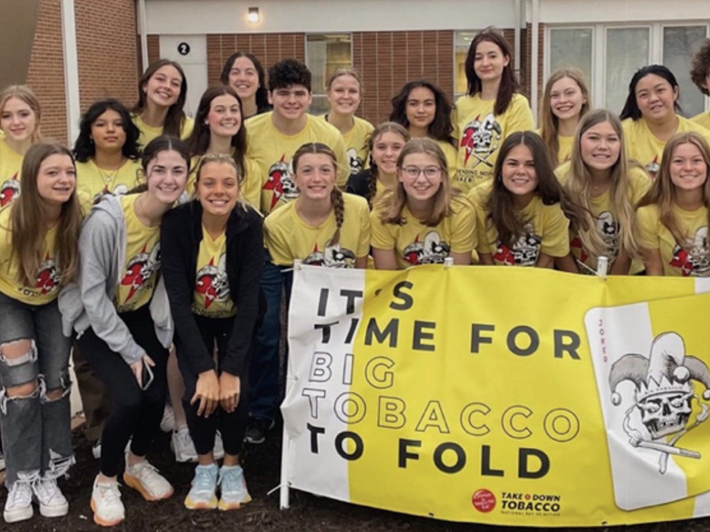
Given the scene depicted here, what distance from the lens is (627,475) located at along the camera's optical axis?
393 cm

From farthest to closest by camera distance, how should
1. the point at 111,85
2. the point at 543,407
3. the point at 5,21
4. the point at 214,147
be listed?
the point at 111,85 → the point at 5,21 → the point at 214,147 → the point at 543,407

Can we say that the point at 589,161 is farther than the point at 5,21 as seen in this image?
No

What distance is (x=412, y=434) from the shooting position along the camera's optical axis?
4.08 metres

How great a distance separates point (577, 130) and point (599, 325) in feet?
3.35

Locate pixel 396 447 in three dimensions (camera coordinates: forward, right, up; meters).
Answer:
(4.10, 0.17, -0.76)

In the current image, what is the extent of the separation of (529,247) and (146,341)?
1.82m

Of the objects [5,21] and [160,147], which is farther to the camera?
[5,21]

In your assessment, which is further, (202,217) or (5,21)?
(5,21)

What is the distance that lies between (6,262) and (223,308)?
0.94 meters

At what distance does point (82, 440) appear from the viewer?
5.48m

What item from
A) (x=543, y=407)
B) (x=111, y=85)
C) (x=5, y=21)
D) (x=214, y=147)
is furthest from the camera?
(x=111, y=85)

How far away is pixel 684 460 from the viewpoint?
13.1ft

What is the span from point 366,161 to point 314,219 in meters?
1.29

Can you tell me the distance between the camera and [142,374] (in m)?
4.27

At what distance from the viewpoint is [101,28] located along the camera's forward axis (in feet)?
65.7

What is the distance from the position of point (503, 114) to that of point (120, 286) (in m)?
2.50

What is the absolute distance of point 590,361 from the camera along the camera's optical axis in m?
4.00

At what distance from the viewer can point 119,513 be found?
14.1 feet

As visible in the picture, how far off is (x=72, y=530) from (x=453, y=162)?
9.46 feet

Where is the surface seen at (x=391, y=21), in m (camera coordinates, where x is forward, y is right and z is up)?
(21.58, 0.81, 5.41)

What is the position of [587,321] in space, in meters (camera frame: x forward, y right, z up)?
(4.05, 0.97, -0.23)

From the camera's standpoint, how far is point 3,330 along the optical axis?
4229 millimetres
